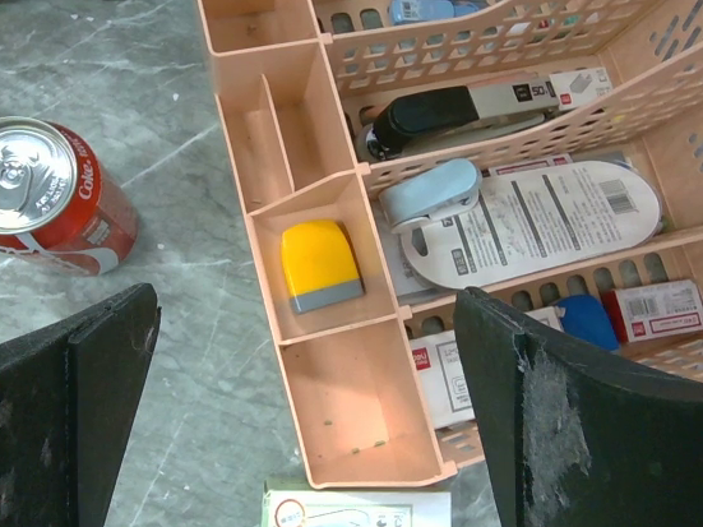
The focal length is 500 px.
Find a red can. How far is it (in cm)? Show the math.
Pixel: (36, 192)
Edges: (26, 254), (61, 125)
Apparent span = √((61 − 26)² + (254 − 125)²) = 134 px
Physical span ≈ 6.2 cm
Distance from the camera = focal length × physical span ÷ apparent span = 500 × 6.2 ÷ 134 = 23.1 cm
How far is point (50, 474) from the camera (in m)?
0.089
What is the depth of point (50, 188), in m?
0.219
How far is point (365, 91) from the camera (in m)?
0.369
